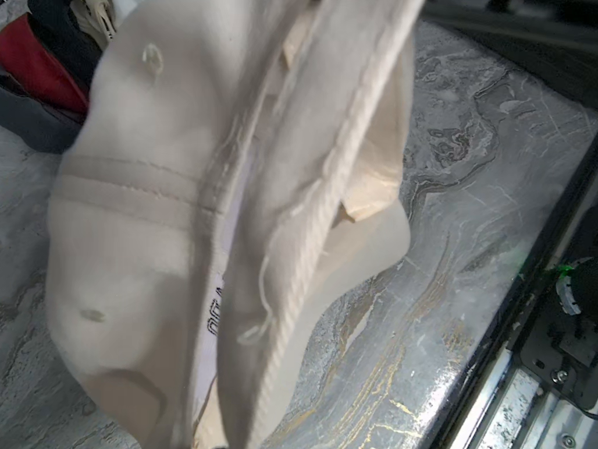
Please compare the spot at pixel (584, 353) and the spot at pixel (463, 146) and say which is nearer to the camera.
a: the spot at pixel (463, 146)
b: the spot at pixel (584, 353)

b: the spot at pixel (584, 353)

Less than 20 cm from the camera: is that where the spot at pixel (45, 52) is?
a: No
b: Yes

a: No

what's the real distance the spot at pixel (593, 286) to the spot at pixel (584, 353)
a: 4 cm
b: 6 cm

b: 6 cm

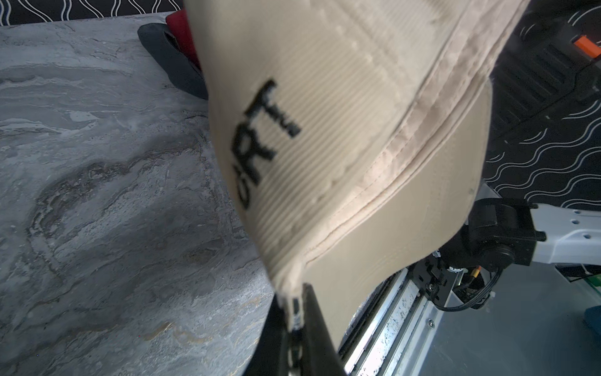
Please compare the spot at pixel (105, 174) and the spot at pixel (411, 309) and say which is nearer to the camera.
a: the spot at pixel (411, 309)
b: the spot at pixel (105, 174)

b: the spot at pixel (105, 174)

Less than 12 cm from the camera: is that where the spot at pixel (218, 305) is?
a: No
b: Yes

a: No

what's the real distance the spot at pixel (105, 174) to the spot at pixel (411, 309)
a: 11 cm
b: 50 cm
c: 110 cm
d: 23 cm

b: 50 cm

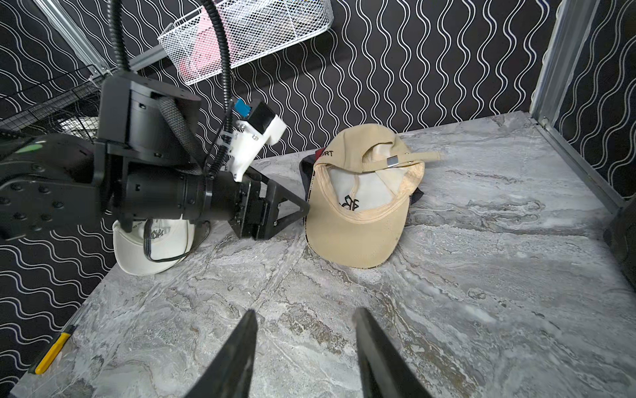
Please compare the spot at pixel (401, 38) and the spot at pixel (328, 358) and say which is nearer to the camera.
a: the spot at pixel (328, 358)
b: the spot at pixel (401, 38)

a: the spot at pixel (328, 358)

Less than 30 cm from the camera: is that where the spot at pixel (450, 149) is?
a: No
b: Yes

a: No

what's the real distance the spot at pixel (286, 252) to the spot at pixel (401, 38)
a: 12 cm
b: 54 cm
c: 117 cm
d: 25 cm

b: 54 cm

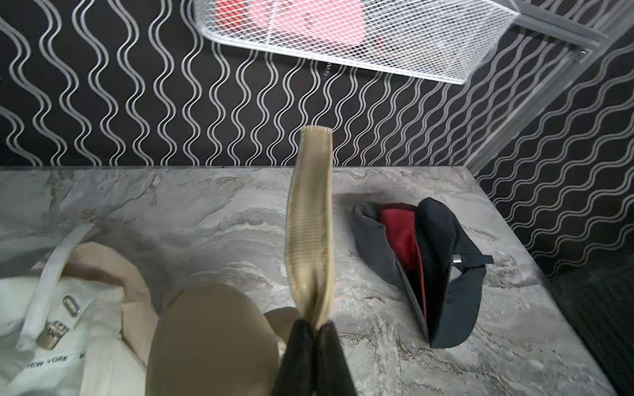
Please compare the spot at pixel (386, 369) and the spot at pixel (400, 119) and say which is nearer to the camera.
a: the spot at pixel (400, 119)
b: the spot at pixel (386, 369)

b: the spot at pixel (386, 369)

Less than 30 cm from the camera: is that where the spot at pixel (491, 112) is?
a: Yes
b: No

b: No

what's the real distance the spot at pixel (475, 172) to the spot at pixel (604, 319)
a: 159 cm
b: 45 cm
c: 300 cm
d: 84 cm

b: 45 cm

